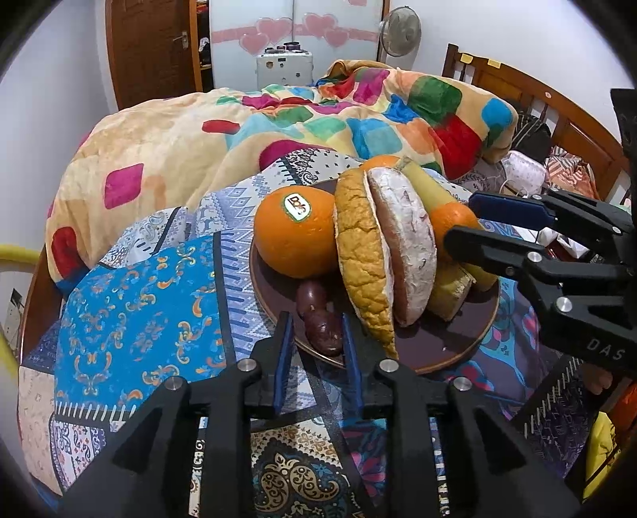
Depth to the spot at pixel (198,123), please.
42.2 centimeters
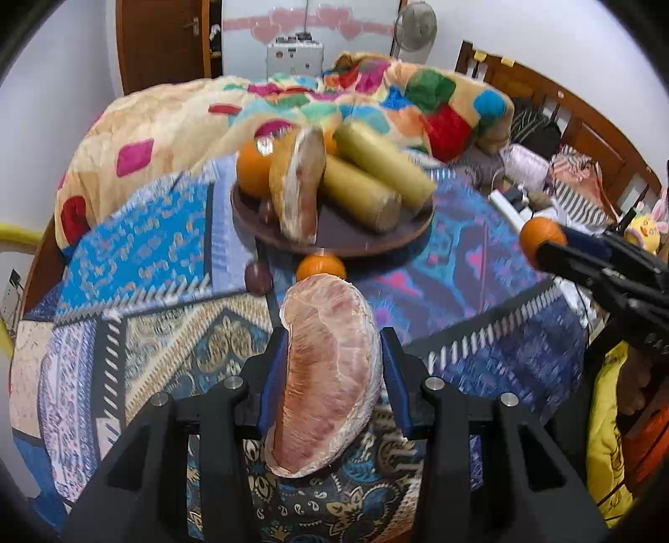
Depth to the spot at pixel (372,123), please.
50.9 centimeters
